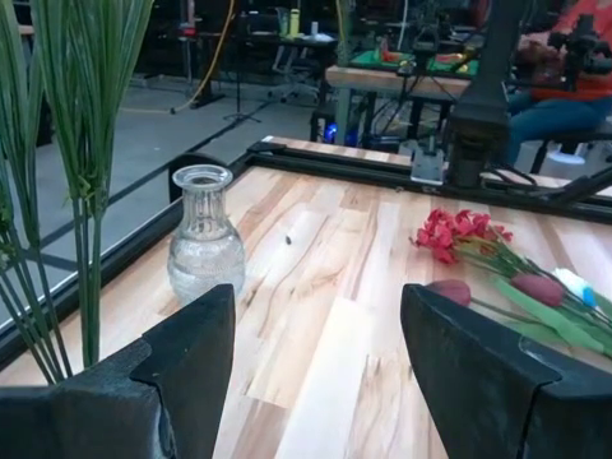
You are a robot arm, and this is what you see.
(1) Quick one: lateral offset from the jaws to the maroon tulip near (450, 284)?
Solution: I'd say 6.5 inches right.
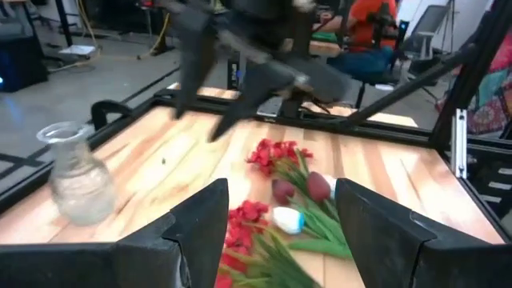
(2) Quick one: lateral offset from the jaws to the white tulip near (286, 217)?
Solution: I'd say 1.1 inches right.
